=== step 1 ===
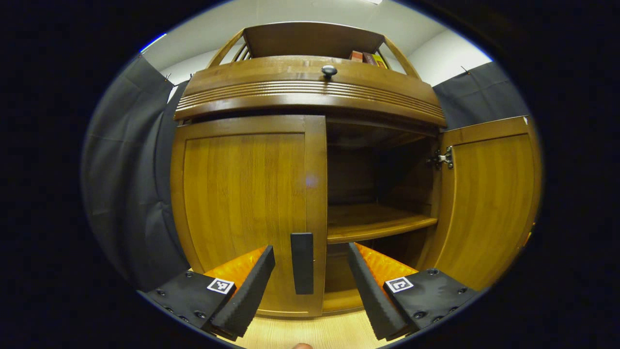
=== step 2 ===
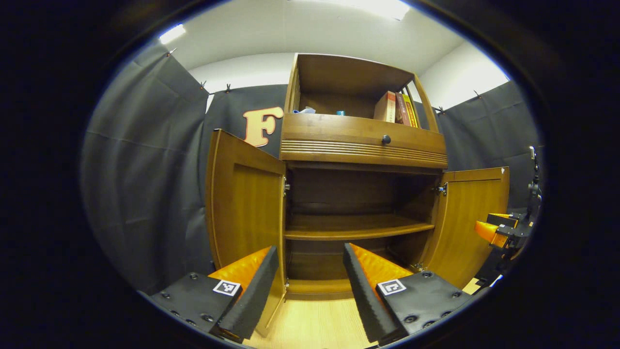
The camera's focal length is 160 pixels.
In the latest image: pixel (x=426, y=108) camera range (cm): 44.0
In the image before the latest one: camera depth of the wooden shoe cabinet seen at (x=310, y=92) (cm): 20.7
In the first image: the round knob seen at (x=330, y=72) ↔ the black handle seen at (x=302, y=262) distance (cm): 34.2
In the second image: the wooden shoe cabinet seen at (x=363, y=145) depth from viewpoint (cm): 38.9
